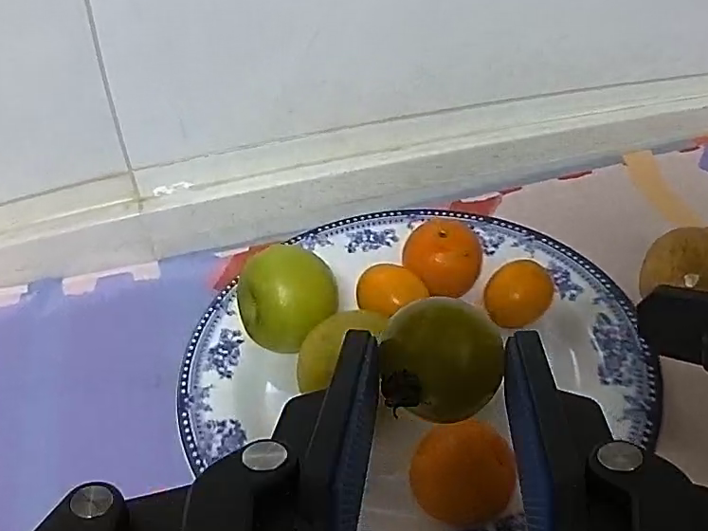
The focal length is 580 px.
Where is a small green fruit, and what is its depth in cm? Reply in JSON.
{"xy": [286, 289], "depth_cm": 24.6}
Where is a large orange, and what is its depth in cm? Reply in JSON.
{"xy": [444, 250], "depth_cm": 28.7}
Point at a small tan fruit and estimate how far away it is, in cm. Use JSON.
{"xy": [697, 259], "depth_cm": 13.6}
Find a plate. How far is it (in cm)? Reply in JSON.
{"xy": [234, 387], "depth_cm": 24.2}
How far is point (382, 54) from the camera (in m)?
0.310
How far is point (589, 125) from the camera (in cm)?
37.2
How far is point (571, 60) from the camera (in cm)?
35.6
